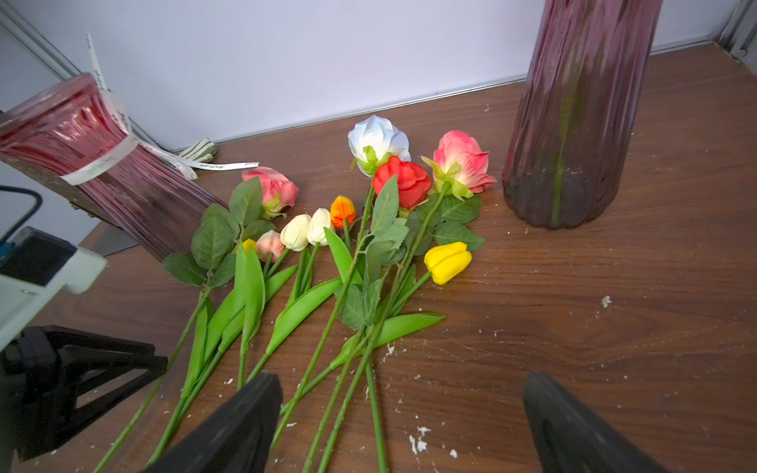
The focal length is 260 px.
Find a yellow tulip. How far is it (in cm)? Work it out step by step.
Position in the image: (448, 258)
Edges: (429, 270), (467, 251)
Size in the image = √((467 - 429)² + (270 - 251)²) = 42 px
Physical size ≈ 4.2 cm
Distance from the camera = focal length × physical size / size in the image = 260 × 4.2 / 42 = 26.0 cm
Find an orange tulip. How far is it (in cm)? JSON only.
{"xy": [343, 207], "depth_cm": 34.2}
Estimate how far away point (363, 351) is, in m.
0.250
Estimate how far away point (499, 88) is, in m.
0.466
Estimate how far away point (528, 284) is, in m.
0.250
